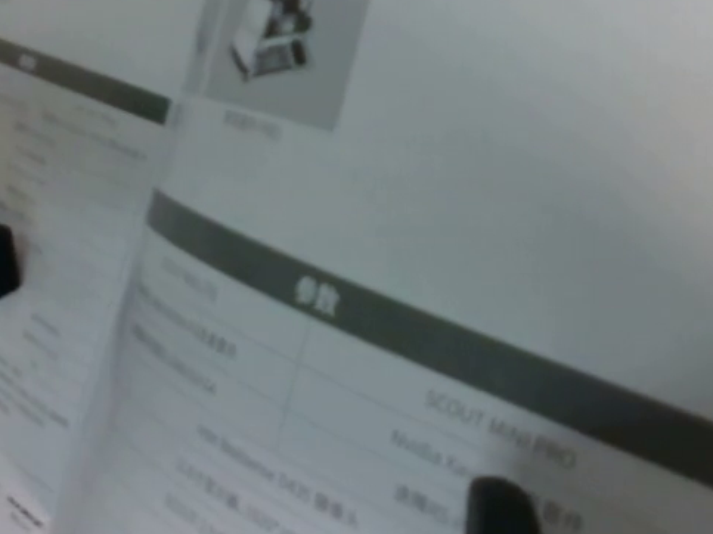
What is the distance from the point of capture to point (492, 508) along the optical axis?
10.4 centimetres

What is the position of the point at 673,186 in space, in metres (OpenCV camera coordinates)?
(0.060, -0.015, 0.172)

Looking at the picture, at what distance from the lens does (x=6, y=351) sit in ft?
0.98

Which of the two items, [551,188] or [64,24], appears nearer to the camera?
[551,188]

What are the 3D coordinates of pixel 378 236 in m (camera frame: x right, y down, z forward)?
(0.005, -0.007, 0.201)

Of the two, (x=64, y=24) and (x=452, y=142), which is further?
(x=64, y=24)

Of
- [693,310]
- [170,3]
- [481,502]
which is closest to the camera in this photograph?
[481,502]

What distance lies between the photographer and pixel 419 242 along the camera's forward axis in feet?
0.64

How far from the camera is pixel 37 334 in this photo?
0.29m

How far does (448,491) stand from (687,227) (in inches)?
2.81

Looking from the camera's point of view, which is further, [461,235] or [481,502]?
[461,235]

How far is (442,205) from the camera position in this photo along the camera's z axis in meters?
0.19

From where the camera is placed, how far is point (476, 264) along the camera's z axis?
7.44 inches

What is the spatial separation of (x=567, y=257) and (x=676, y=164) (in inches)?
1.04

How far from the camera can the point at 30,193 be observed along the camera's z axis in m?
0.30

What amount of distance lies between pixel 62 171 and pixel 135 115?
3.6 cm

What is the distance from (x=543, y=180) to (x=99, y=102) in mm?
158

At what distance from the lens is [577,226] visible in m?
0.18

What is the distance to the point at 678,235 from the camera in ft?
0.56

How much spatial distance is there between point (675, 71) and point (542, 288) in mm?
48

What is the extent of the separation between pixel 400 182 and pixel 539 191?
0.104 ft

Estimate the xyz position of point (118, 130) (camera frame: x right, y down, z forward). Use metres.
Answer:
(-0.073, -0.042, 0.277)

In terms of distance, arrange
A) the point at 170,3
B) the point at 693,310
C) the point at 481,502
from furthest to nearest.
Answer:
the point at 170,3, the point at 693,310, the point at 481,502
